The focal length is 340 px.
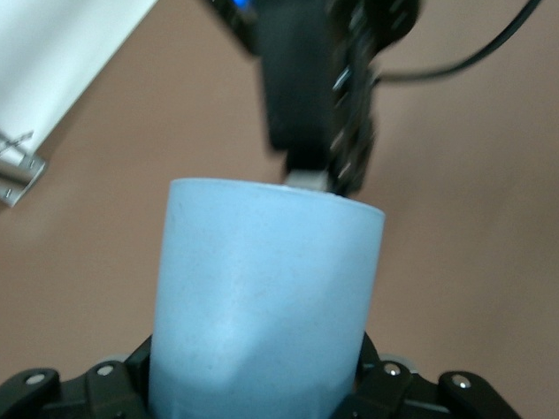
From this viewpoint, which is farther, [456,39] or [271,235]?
[456,39]

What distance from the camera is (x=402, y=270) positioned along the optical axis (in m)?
0.496

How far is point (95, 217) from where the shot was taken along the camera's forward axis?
21.23 inches

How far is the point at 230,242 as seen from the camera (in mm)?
100

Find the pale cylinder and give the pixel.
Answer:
(264, 305)

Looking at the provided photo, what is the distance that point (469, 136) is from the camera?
528 mm

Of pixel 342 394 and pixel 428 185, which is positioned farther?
pixel 428 185

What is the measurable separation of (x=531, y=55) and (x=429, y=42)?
0.163 metres

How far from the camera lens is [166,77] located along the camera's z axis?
58.1cm

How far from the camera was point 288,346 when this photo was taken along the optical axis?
10.1cm

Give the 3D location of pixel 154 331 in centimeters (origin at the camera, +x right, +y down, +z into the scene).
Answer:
(-4.3, 4.2, 11.7)

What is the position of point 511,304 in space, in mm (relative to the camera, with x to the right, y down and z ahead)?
(329, 135, 477)

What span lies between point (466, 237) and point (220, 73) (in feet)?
1.532

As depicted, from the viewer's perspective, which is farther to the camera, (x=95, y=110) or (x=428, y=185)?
(x=95, y=110)

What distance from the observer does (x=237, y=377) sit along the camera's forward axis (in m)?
0.099

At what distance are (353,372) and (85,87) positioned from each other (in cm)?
64.6

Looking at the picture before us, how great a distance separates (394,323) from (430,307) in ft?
0.189

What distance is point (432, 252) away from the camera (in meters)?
0.498
